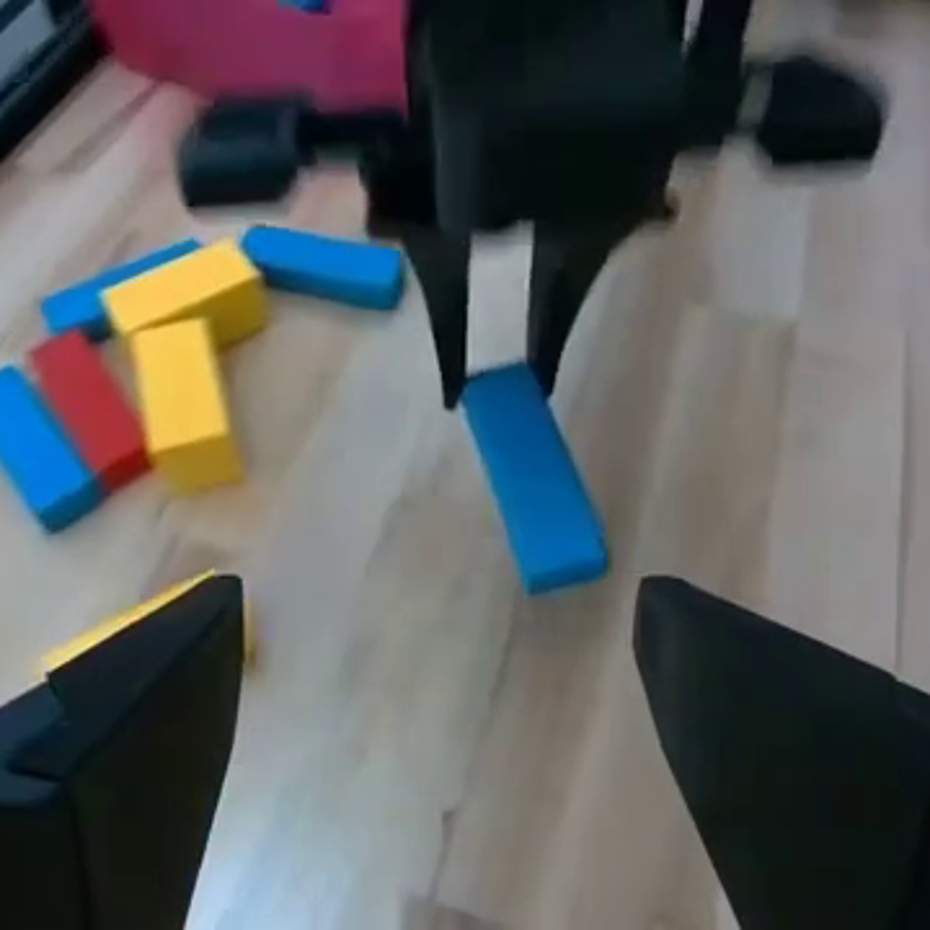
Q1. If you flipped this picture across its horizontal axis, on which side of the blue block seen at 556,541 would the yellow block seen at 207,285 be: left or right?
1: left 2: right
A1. 1: left

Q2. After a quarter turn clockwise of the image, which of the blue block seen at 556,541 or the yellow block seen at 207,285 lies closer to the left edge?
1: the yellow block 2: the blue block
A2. 2: the blue block

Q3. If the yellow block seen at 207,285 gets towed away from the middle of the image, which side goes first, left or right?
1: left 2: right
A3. 1: left

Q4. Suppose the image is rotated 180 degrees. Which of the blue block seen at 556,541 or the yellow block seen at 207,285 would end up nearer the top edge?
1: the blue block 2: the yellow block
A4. 1: the blue block

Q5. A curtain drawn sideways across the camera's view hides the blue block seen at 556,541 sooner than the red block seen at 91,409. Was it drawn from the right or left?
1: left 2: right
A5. 2: right

